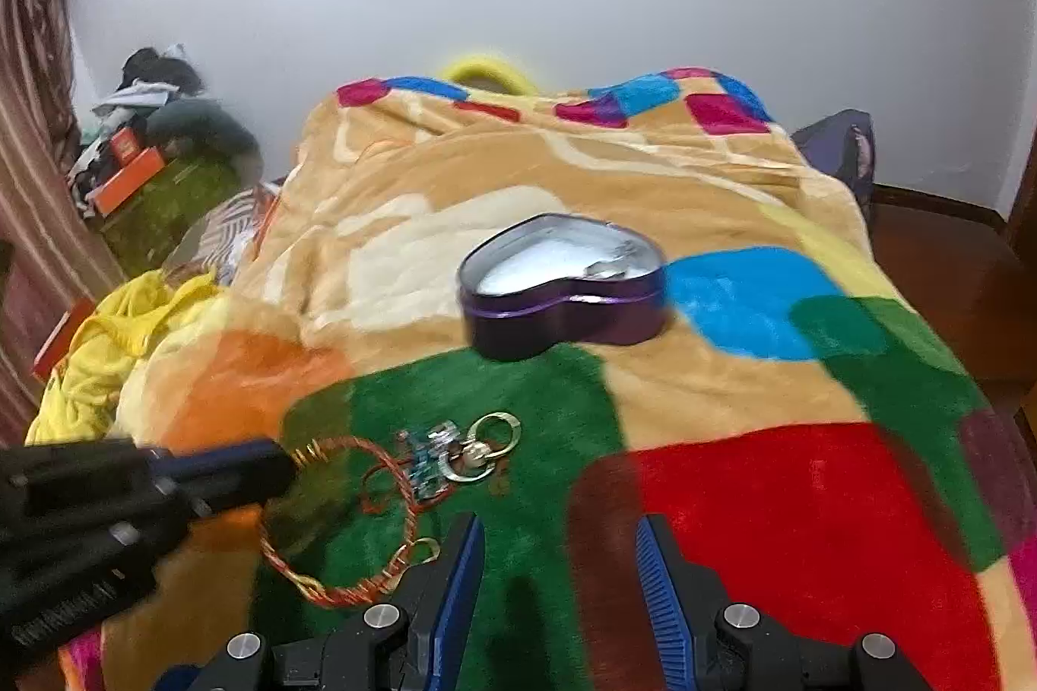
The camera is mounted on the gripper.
Question: I'm curious how wide the tin is.
Answer: approximately 10 centimetres

Question: I'd like to know which is nearer the camera: the blanket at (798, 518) or the tin.
Answer: the blanket

